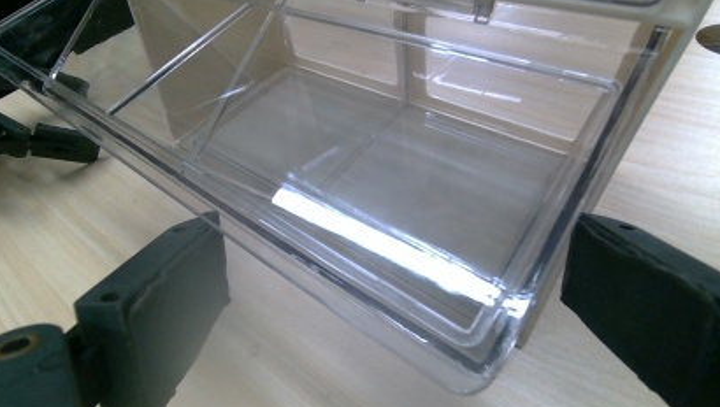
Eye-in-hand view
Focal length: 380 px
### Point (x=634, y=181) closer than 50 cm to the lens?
yes

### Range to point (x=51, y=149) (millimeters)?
Its depth is about 271 mm.

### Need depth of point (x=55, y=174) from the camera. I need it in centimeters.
That's 29.1 cm.

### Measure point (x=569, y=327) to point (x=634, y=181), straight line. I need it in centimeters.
It comes to 10.2 cm.

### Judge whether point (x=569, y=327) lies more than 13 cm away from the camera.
yes

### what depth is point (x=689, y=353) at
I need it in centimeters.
The depth is 6.3 cm.

